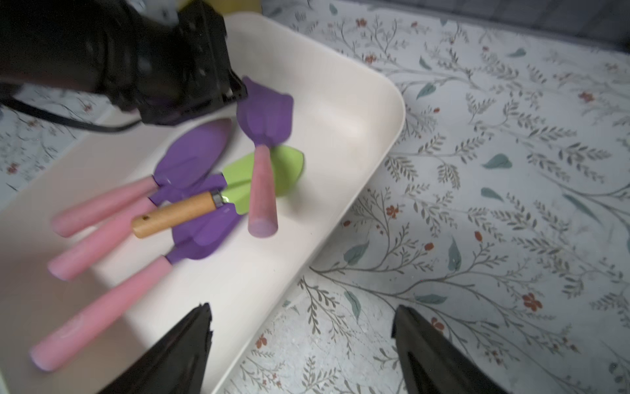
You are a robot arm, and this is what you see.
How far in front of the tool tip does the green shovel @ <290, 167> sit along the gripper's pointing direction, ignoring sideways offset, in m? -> 0.186
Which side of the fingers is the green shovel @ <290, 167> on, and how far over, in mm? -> left by 20
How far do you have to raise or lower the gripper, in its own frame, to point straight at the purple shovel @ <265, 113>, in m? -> up by 0.049
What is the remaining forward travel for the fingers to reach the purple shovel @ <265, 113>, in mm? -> 220
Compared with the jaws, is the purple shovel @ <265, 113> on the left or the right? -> left
